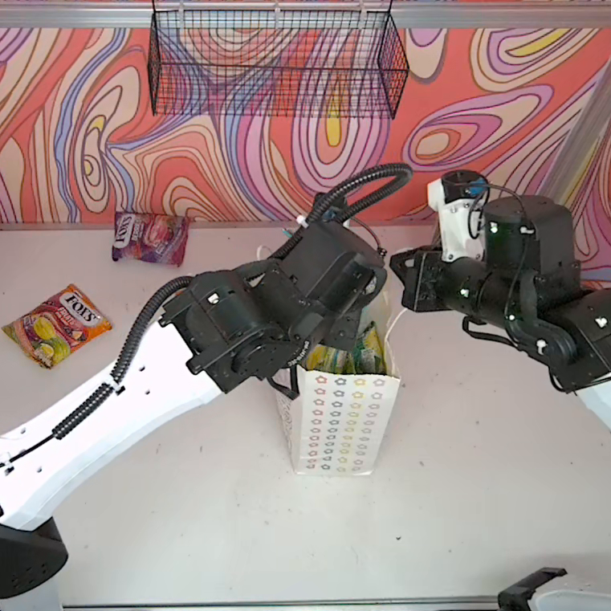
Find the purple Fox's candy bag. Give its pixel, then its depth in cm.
(167, 242), 117.5 cm
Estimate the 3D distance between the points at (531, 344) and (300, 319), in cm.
20.2
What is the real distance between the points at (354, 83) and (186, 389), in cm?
79.3
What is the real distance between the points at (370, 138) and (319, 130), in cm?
10.1
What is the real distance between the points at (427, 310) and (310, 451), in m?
0.319
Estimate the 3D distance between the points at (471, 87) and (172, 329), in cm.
86.8
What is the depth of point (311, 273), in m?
0.457
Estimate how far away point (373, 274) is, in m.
0.471
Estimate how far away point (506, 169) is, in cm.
118.4
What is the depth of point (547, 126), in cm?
111.5
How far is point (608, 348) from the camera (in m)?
0.457
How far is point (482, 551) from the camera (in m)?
0.836
